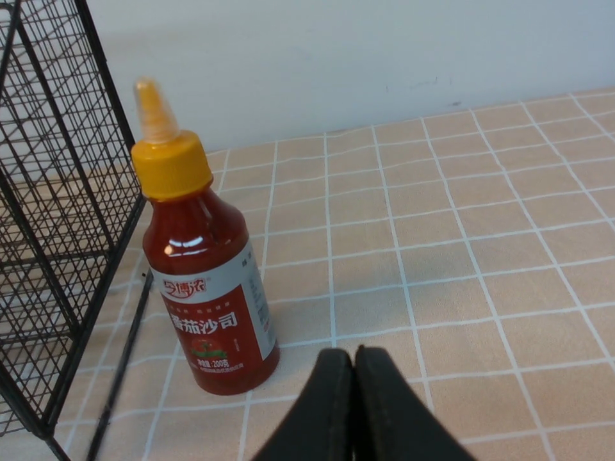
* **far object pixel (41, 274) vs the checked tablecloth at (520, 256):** pixel (41, 274)
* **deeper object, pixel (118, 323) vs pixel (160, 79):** pixel (160, 79)
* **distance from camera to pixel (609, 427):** 26.3 centimetres
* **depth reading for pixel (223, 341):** 29.4 centimetres
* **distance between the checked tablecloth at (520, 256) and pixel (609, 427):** 13.5 centimetres
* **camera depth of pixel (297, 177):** 52.3 centimetres
